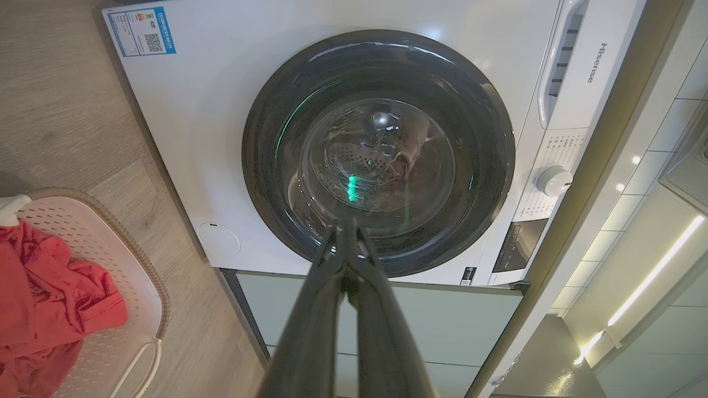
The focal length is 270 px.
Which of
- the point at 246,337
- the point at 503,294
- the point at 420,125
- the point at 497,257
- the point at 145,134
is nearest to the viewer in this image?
the point at 420,125

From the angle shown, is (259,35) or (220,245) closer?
(259,35)

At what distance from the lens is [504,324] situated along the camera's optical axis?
2.466 feet

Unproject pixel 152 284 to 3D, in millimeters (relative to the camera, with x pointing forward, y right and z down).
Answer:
(414, -311, 146)

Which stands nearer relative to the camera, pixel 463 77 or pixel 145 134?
pixel 463 77

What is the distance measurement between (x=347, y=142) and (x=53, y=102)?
46.2 cm

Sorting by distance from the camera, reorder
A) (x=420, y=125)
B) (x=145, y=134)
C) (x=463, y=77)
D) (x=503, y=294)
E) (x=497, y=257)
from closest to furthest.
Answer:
(x=463, y=77) < (x=420, y=125) < (x=145, y=134) < (x=497, y=257) < (x=503, y=294)

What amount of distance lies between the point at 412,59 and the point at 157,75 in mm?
436

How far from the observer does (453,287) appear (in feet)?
2.272

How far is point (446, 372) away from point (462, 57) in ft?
3.423

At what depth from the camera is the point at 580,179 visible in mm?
535

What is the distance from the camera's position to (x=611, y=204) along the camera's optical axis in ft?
1.719

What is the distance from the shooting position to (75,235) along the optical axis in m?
0.355

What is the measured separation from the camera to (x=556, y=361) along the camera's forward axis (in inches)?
48.71

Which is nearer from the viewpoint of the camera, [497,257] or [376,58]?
[376,58]

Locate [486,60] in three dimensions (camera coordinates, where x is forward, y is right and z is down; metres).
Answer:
(0.400, 0.200, -0.196)

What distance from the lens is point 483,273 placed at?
0.644 meters

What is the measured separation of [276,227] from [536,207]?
0.536m

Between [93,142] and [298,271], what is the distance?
0.492 meters

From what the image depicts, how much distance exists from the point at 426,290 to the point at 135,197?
69.7 cm

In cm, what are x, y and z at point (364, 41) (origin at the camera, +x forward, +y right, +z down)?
(36.8, 1.7, -20.4)

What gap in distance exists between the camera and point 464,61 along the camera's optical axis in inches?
14.26

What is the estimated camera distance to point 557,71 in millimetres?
410
